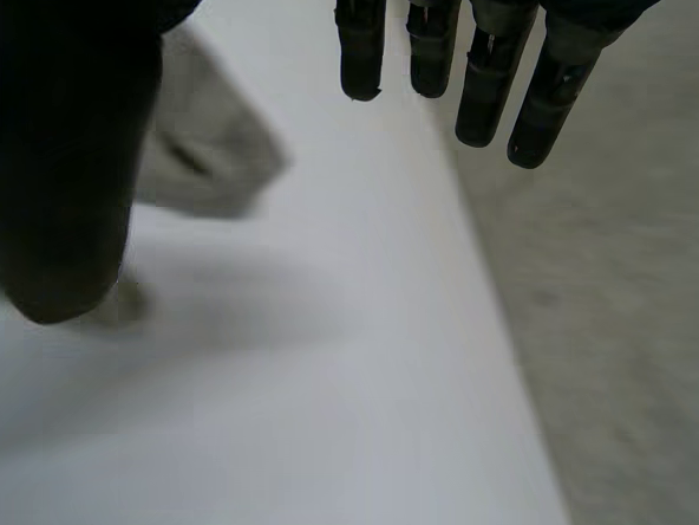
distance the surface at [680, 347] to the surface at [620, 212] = 184 mm.
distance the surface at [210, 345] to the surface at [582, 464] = 556 mm.
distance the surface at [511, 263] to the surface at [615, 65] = 303 mm.
